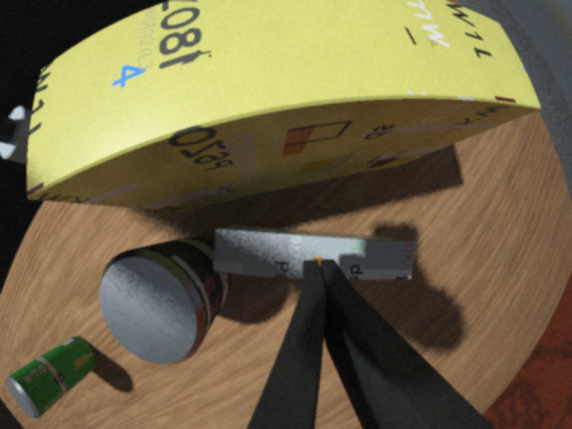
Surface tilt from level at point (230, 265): 0 deg
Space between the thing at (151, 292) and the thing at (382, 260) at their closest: 0.005 metres
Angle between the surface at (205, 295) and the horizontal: 89 deg
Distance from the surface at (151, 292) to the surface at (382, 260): 0.144 metres
